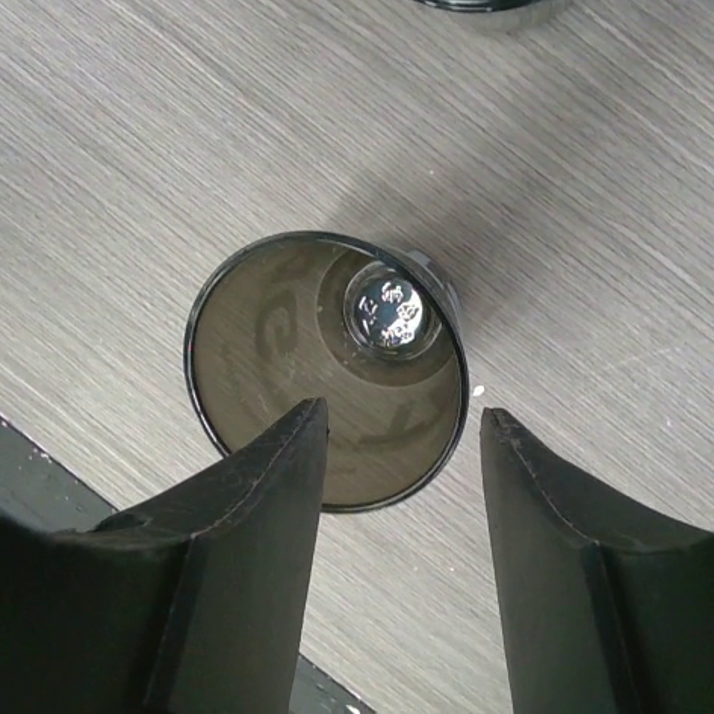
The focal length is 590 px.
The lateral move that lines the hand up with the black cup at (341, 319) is 0.03 m left.
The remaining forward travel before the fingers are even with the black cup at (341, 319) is 0.09 m.
